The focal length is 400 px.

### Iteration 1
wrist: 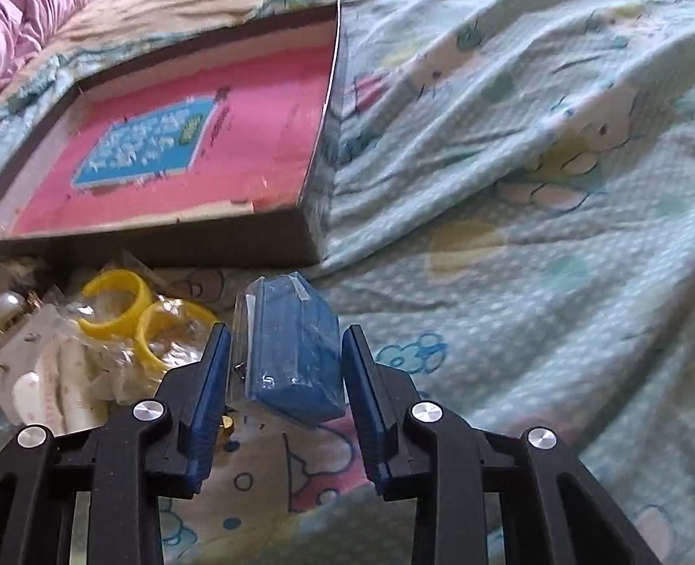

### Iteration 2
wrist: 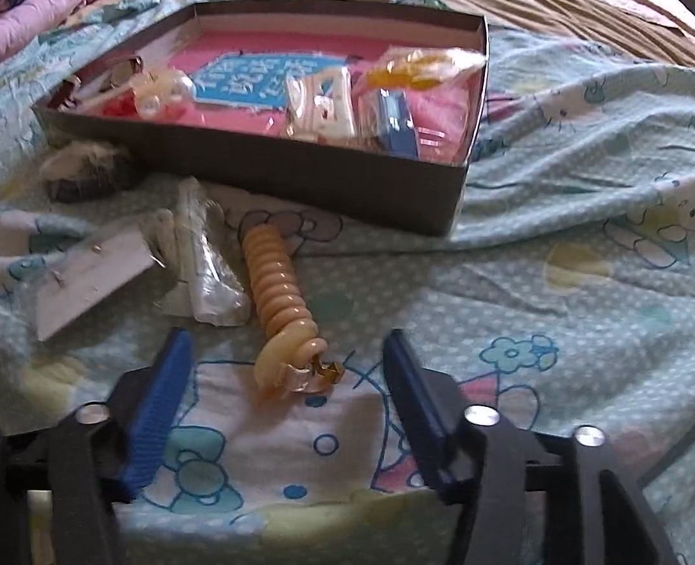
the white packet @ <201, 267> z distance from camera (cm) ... 13.8
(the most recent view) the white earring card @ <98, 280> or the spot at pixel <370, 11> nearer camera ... white earring card @ <98, 280>
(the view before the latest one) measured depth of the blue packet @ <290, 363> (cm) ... 10.4
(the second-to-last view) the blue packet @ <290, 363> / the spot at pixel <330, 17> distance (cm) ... 28.6
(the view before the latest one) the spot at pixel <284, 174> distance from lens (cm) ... 20.9
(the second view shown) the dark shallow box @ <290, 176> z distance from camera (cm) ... 16.9
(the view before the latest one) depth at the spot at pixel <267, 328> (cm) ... 11.2
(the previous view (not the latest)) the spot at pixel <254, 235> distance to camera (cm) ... 16.3
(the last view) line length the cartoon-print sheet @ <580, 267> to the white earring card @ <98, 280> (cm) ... 21.1
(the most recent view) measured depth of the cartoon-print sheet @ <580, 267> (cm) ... 15.8
